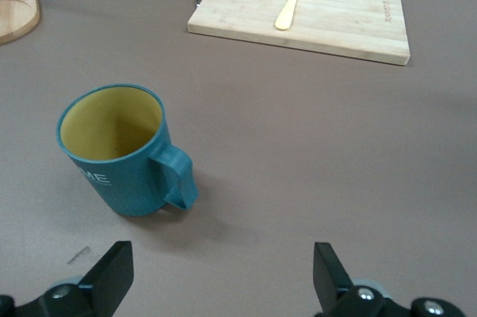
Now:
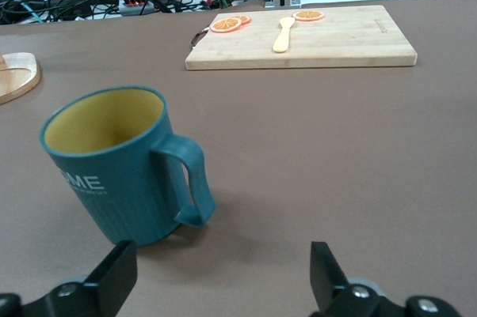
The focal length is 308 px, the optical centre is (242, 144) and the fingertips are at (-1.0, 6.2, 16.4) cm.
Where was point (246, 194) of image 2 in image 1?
[227, 180]
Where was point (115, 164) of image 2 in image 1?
[119, 168]
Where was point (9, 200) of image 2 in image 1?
[20, 156]
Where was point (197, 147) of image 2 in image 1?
[186, 156]
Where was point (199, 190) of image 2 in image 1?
[185, 187]
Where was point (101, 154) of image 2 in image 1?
[109, 162]
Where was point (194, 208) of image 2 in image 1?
[180, 196]
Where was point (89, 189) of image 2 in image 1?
[97, 180]
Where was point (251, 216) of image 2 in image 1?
[228, 202]
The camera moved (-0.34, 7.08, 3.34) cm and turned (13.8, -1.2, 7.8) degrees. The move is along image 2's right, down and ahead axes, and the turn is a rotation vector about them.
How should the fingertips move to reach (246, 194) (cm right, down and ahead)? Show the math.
Same point in image 1: (227, 180)
Lens distortion: small
Corrected for the turn = (227, 180) rotated by (-13.8, 1.2, -7.8) degrees = (243, 260)
Shift in y = 260 − 194 = 66 px
Pixels from centre = 260 − 144 = 116 px
Depth = (focal length × move down − pixels from centre × move ahead) ÷ shift = (308 × 7.08 − 116 × 3.34) ÷ 66 = (2180.64 − 387.44) ÷ 66 = 1793.2 ÷ 66 = 27.2 cm
Right of the camera = (x − centre x) × depth ÷ focal length = (246 − 242) × 27.2 ÷ 308 = 0.4 cm
Down from the camera = (y − centre y) × depth ÷ focal length = (194 − 144) × 27.2 ÷ 308 = 4.4 cm
Offset = (right, down, depth) − fingertips = (0.4, 4.4, 27.2) − (-1.0, 6.2, 16.4) = (1.4, -1.8, 10.8) cm
Between the fingers? no
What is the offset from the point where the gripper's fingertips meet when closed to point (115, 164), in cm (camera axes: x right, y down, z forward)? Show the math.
Same point in image 1: (119, 168)
Lens distortion: small
Corrected for the turn = (119, 168) rotated by (-13.8, 1.2, -7.8) degrees = (130, 262)
Shift in y = 262 − 164 = 98 px
Pixels from centre = 262 − 144 = 118 px
Depth = (focal length × move down − pixels from centre × move ahead) ÷ shift = (308 × 7.08 − 118 × 3.34) ÷ 98 = (2180.64 − 394.12) ÷ 98 = 1786.52 ÷ 98 = 18.2 cm
Right of the camera = (x − centre x) × depth ÷ focal length = (115 − 242) × 18.2 ÷ 308 = -7.5 cm
Down from the camera = (y − centre y) × depth ÷ focal length = (164 − 144) × 18.2 ÷ 308 = 1.2 cm
Offset = (right, down, depth) − fingertips = (-7.5, 1.2, 18.2) − (-1.0, 6.2, 16.4) = (-6.5, -5.0, 1.8) cm
Between the fingers? no
